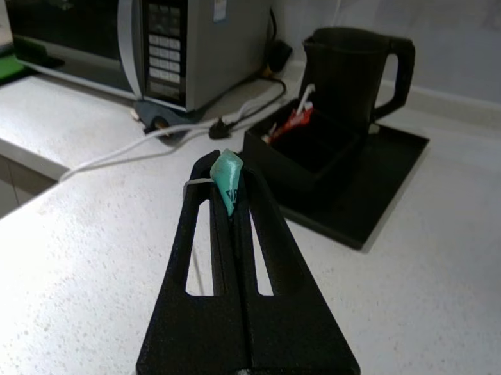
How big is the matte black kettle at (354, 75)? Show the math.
True size ≈ 15.2 cm
Endpoints: (344, 125), (364, 30)
Size in the image = sqrt((364 - 344)^2 + (125 - 30)^2) = 97 px
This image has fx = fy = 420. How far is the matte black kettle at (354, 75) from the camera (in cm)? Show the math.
Distance from the camera = focal length * true size / size in the image = 420 * 15.2 / 97 = 65.8 cm
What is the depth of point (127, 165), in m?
0.683
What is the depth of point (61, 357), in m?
0.402
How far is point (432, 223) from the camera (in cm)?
58.5
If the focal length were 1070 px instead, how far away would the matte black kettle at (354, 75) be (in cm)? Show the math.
Distance from the camera = focal length * true size / size in the image = 1070 * 15.2 / 97 = 167.7 cm
